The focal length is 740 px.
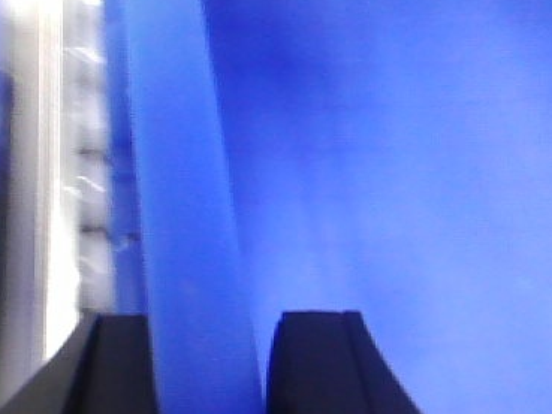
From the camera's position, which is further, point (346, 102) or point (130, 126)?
point (346, 102)

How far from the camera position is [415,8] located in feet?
1.122

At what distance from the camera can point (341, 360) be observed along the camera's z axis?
3.84 inches

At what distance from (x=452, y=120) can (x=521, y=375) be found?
0.339ft

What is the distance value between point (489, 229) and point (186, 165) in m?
0.221

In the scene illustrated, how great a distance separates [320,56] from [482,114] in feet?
0.240

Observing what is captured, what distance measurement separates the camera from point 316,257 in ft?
0.982

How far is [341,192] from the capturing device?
309 mm

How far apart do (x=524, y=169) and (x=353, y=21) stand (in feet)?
0.320

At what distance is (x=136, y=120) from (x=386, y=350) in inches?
7.85

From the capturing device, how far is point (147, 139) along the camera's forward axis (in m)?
0.112

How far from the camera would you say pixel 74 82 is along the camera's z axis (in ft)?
1.243

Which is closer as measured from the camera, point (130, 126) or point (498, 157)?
point (130, 126)

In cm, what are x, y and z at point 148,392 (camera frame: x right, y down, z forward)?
(-1.6, 2.3, 9.4)

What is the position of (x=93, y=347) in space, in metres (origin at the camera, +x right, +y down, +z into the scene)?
(-0.025, 0.019, 0.101)

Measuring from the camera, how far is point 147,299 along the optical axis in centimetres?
10.1

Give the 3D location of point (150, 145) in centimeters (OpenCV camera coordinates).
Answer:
(-1.9, -0.9, 11.3)

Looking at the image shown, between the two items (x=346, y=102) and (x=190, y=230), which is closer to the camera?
(x=190, y=230)

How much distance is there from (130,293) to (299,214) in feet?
0.287

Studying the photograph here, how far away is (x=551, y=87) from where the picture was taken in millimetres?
336

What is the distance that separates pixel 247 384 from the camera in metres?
0.097
